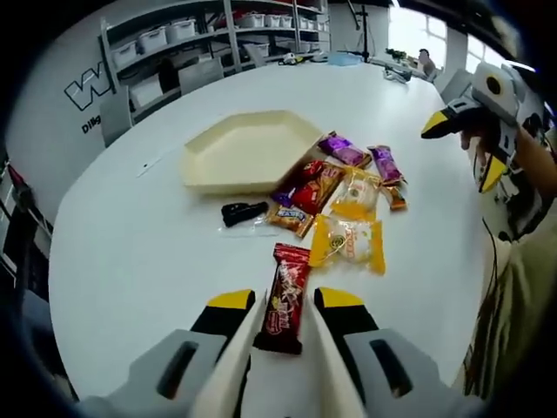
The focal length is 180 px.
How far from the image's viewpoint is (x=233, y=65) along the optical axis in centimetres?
174.9

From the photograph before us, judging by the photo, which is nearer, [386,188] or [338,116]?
[386,188]

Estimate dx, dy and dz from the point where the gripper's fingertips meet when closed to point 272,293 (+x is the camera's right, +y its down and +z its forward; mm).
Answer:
(-5, 16, 10)

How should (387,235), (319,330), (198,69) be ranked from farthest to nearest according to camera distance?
(198,69) → (387,235) → (319,330)

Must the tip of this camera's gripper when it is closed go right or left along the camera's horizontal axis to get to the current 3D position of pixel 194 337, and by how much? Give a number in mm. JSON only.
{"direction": "left", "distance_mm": 31}

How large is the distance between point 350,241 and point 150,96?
224.9 centimetres

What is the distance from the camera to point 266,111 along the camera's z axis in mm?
305

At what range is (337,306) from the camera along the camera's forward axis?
0.078 meters

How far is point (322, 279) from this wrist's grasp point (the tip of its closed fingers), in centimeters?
4.7

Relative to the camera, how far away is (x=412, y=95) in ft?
1.651

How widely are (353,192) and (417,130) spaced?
306 millimetres

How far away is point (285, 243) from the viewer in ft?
0.577

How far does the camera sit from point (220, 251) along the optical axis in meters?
0.176

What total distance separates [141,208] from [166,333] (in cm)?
19.9

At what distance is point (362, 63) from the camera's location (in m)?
1.150

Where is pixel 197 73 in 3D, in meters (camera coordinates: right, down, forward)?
(-0.833, -1.339, 1.306)

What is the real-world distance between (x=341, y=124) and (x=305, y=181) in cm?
19.6

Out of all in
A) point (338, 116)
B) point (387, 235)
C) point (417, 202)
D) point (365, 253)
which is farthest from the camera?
point (338, 116)

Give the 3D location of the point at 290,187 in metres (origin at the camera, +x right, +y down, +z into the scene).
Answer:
(0.009, -0.024, 0.206)

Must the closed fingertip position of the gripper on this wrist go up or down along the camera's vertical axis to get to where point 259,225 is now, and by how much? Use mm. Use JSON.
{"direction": "up", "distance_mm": 34}

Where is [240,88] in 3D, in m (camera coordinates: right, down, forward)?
(-0.162, -0.470, 0.592)

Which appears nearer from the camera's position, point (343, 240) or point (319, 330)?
point (319, 330)

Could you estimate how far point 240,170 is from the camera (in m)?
0.247

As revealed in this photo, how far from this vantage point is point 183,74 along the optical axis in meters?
1.245

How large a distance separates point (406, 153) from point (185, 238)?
1.158 ft

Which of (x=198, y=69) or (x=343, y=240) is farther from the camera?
(x=198, y=69)

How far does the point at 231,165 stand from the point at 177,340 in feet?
0.784
